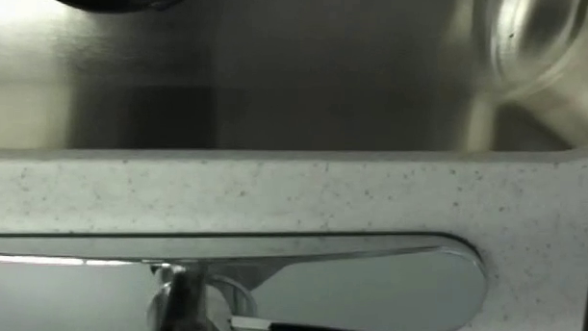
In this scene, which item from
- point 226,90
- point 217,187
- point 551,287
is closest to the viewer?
point 217,187

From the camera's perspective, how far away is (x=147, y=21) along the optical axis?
397mm

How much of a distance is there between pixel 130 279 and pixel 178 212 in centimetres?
3.5

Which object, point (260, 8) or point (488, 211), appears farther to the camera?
point (260, 8)

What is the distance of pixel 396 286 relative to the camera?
0.309 m

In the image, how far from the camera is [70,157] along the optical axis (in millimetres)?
271

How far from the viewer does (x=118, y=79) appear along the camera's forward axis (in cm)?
40.1

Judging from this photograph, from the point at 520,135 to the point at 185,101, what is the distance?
183 mm

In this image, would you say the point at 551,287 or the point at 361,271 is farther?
the point at 551,287

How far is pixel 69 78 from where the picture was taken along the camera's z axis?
0.391 m

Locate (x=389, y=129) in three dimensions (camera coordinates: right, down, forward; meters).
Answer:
(0.053, -0.020, 0.403)

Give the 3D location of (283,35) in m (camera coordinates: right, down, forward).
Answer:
(-0.007, -0.075, 0.413)

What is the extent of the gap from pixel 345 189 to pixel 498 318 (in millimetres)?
112

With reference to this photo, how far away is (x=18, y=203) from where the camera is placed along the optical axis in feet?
0.904

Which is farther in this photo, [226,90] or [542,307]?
[226,90]

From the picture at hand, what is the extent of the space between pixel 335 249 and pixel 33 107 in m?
0.185

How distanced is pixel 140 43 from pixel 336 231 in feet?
0.568

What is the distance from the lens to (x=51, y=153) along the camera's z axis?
10.70 inches

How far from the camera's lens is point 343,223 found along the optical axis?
0.301m

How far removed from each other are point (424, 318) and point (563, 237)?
71 mm

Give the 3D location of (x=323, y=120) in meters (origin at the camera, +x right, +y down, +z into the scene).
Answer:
(0.017, -0.026, 0.412)

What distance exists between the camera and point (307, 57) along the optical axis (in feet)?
1.376

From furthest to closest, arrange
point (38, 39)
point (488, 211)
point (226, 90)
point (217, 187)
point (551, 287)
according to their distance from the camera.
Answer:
point (226, 90)
point (38, 39)
point (551, 287)
point (488, 211)
point (217, 187)
